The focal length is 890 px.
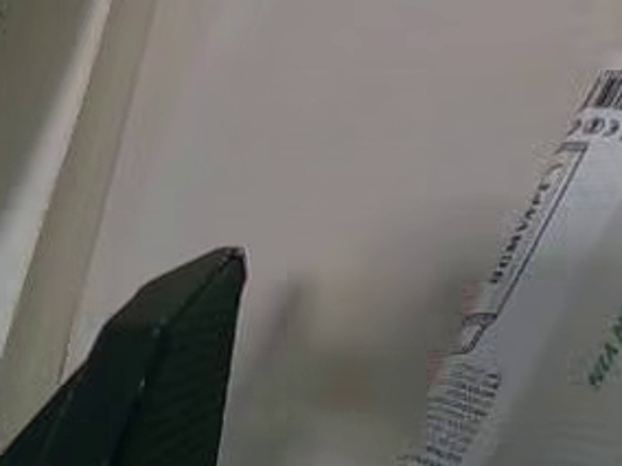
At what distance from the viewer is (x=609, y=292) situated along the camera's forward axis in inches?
5.09

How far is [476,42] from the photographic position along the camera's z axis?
170mm

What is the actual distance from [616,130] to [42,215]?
0.094m

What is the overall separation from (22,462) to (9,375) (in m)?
0.064

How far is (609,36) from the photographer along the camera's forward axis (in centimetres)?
16.7

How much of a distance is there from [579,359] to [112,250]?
7.9cm

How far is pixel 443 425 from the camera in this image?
13.1 centimetres

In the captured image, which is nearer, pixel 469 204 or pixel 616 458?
pixel 616 458

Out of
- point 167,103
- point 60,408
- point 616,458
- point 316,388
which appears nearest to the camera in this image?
point 60,408

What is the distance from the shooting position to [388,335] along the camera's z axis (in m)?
0.146

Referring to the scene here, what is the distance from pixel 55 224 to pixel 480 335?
0.069m

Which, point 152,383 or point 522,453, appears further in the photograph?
point 522,453

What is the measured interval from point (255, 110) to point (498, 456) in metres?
0.079

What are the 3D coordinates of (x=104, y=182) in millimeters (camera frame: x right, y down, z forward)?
(-35, -9, 160)

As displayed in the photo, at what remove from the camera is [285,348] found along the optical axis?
0.147m

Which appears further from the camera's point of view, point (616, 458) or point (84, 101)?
point (84, 101)

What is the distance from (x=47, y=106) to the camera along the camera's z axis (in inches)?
6.00

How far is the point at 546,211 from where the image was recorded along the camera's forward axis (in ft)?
0.469

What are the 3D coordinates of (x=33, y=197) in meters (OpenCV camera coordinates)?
(-0.042, -0.006, 0.145)

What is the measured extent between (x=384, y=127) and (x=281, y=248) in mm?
30

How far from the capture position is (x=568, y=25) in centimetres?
16.9

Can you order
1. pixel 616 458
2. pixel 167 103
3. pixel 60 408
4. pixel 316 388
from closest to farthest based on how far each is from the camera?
pixel 60 408
pixel 616 458
pixel 316 388
pixel 167 103

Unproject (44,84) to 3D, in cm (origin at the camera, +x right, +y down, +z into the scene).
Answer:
(-4.4, -2.5, 15.5)
